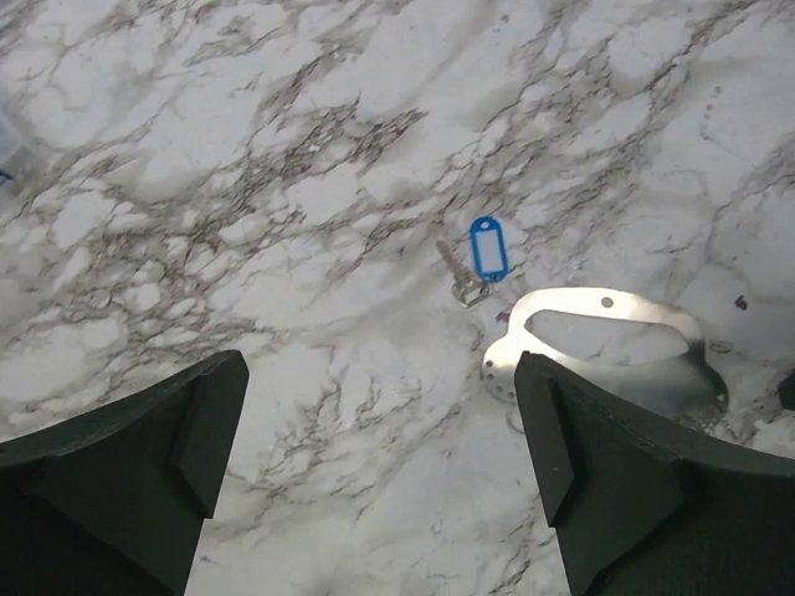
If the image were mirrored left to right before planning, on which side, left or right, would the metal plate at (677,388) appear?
left
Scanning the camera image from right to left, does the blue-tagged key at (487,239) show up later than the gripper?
no
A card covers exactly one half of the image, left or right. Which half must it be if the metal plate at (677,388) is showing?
left
